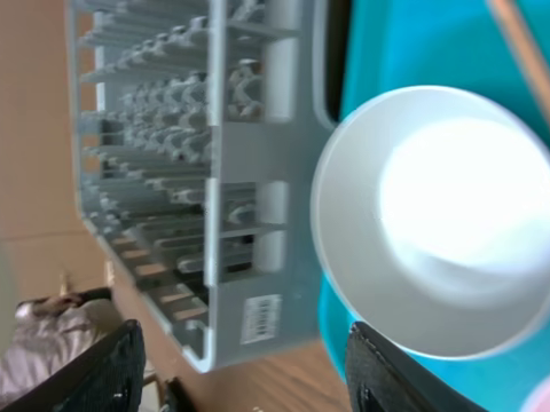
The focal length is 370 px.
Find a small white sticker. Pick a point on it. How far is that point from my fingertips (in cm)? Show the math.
Where the fingertips would meet: at (242, 340), depth ≈ 9.5 cm
Small white sticker: at (260, 321), depth ≈ 24.4 cm
Ahead = object depth - fingertip depth = 24.4 - 9.5 = 14.9 cm
Right of the fingertips ≈ 1.2 cm
Down from the fingertips ≈ 4.2 cm
Distance = √(ahead² + right² + down²) = √(14.9² + 1.2² + 4.2²) = 15.5 cm
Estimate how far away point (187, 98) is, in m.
0.423
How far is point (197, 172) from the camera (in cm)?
38.9
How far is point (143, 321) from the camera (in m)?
0.698
